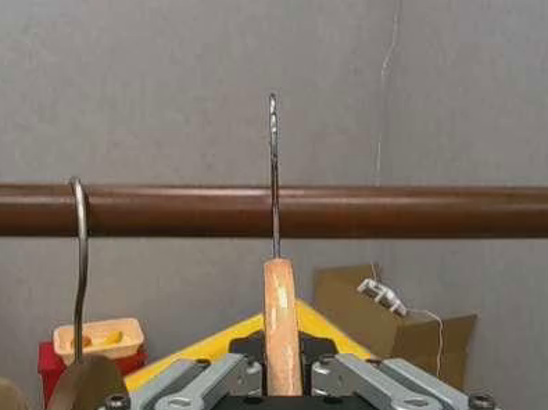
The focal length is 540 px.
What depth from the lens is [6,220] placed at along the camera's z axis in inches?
9.55

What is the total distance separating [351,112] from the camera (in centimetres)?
162.2

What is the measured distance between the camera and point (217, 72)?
1461 mm

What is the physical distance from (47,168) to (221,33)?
0.572 m

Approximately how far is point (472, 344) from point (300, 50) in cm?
90.8

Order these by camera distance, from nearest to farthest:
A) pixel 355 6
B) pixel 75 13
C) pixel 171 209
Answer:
pixel 171 209 < pixel 75 13 < pixel 355 6

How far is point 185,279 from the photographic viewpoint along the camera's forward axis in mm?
1559

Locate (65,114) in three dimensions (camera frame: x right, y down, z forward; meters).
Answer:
(-0.527, -0.230, 1.360)

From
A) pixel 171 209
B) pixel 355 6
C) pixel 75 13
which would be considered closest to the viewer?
pixel 171 209

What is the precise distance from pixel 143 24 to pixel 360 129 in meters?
0.684

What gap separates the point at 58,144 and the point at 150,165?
23.6 centimetres

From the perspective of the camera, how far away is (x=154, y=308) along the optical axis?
4.946 ft

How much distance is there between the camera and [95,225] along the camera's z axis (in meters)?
0.245

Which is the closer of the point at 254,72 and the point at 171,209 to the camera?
the point at 171,209

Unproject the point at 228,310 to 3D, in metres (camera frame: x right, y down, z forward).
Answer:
(-0.136, 0.315, 1.593)

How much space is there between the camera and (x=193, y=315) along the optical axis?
154.5 cm

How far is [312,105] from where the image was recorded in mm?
1576

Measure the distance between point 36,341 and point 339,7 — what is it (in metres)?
1.242

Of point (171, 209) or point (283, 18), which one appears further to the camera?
point (283, 18)

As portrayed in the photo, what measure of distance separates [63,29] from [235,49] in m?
0.438

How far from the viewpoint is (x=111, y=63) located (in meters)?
1.374

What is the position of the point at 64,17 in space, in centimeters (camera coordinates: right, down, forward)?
(-51.3, -46.1, 132.0)
